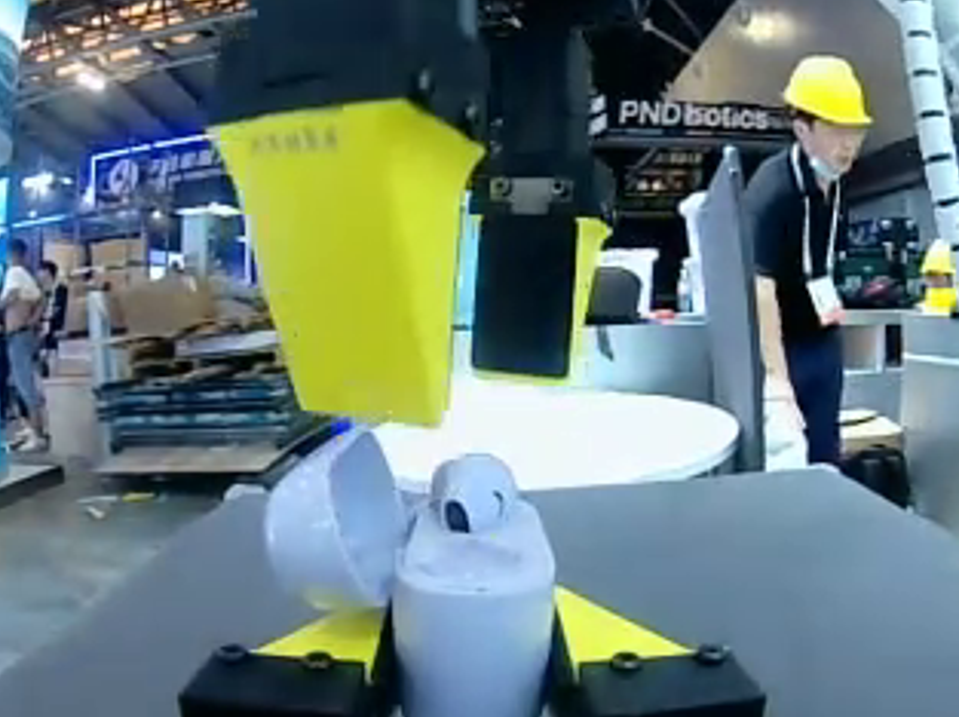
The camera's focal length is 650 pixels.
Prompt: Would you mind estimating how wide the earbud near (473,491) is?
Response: 14mm.

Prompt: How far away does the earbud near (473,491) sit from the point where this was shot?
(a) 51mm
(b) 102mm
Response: b

